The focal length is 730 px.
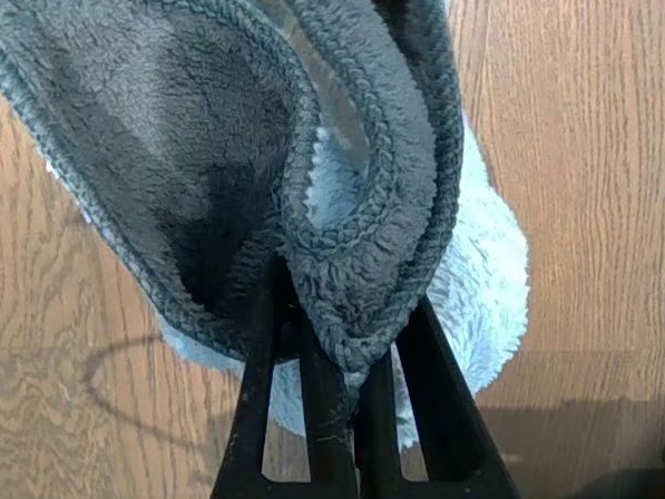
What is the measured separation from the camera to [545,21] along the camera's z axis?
44.8 cm

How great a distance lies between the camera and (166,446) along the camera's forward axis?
540mm

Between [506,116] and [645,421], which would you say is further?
[645,421]

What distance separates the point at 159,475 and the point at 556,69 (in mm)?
401

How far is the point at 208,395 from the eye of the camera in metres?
0.53

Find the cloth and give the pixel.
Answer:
(185, 142)

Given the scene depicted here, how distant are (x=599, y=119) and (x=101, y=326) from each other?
13.98 inches

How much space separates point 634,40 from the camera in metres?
0.46

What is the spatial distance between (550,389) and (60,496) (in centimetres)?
38.6

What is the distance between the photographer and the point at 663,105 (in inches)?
18.51

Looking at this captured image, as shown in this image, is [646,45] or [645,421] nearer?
[646,45]

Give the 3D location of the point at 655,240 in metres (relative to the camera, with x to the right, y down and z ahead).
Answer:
(0.214, -0.005, 0.503)

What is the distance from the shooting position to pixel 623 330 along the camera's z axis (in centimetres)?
52.7

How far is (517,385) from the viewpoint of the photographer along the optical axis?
53.9cm

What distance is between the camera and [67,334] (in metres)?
0.50

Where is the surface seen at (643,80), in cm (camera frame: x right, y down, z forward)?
(18.7, -10.1, 46.4)

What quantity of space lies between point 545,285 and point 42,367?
14.17 inches
